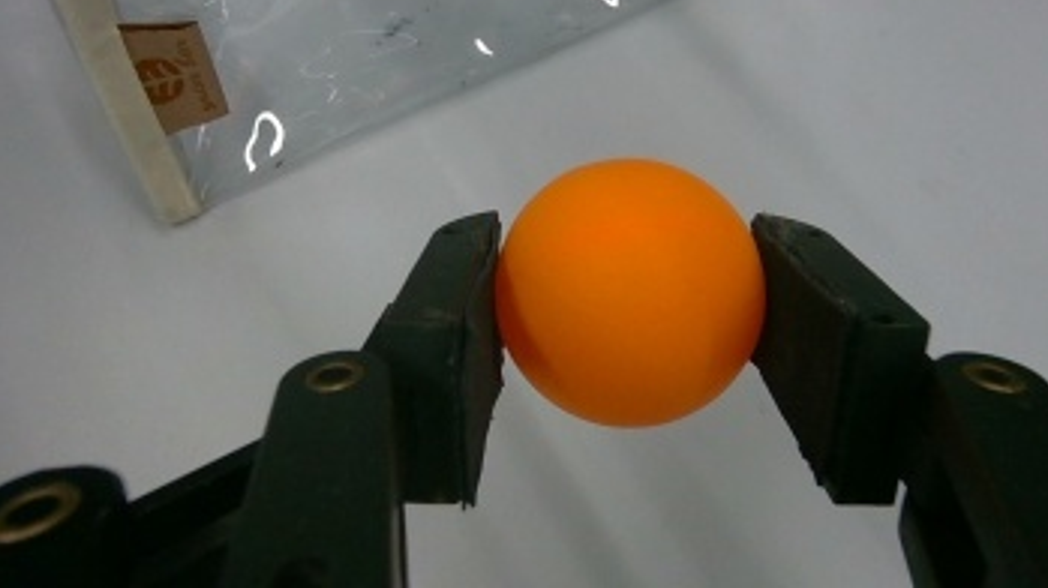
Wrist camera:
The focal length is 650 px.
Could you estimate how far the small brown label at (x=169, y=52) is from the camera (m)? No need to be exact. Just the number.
0.17
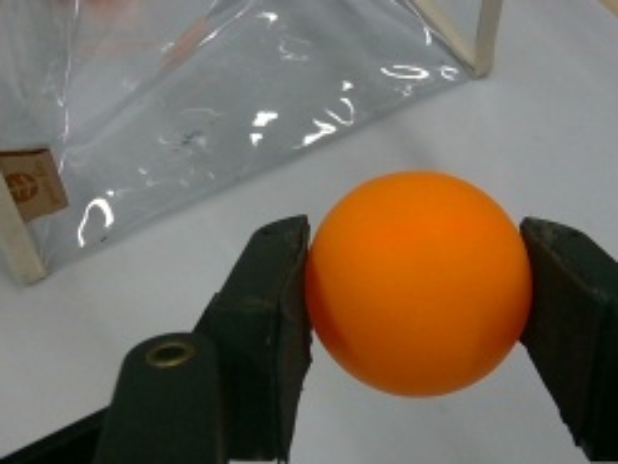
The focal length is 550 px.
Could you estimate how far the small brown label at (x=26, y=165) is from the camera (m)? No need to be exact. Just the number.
0.20
